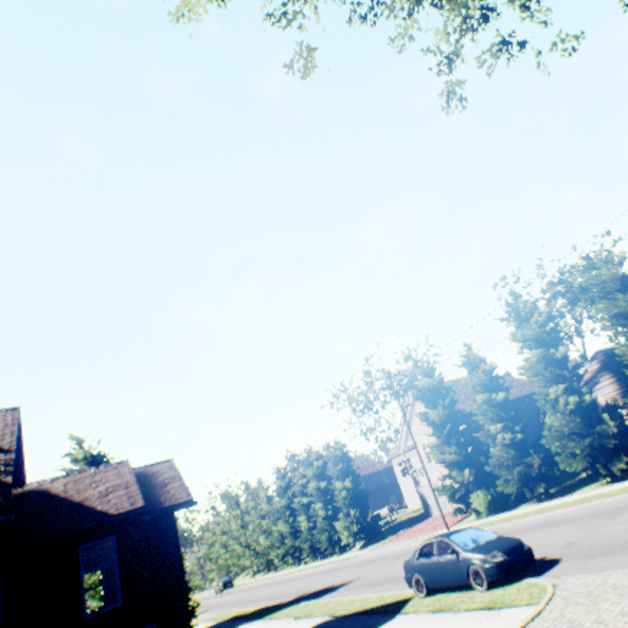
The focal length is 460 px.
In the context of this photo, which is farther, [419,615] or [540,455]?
[540,455]

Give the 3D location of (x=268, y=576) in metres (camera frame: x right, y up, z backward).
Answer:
(-5.12, -32.93, -61.69)

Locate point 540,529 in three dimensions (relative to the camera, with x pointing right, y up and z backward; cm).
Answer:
(981, -916, -1932)

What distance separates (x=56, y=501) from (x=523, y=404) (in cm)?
3908

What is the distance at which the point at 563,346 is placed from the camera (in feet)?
83.2

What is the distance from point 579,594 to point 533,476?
2009 centimetres

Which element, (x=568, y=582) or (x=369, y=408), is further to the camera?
(x=369, y=408)

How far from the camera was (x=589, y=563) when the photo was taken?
12.0m

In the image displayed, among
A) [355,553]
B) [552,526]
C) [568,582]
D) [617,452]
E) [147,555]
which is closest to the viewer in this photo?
[568,582]

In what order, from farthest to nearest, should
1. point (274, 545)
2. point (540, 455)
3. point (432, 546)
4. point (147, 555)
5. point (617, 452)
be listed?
1. point (274, 545)
2. point (540, 455)
3. point (617, 452)
4. point (147, 555)
5. point (432, 546)

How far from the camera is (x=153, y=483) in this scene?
753 inches

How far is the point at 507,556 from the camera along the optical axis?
13278 millimetres

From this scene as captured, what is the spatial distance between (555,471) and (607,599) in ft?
65.6

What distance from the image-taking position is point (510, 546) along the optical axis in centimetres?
1357

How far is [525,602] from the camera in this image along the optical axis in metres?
10.9

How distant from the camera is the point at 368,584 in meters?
24.2

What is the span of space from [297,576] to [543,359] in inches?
1309

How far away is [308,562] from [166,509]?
48214 mm

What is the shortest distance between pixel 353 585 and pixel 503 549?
14815 millimetres

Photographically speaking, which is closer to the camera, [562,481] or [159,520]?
[159,520]

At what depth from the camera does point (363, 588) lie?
2349cm

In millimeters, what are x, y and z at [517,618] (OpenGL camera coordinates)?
(4571, -6701, -10178)

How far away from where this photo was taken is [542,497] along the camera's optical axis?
27938 millimetres
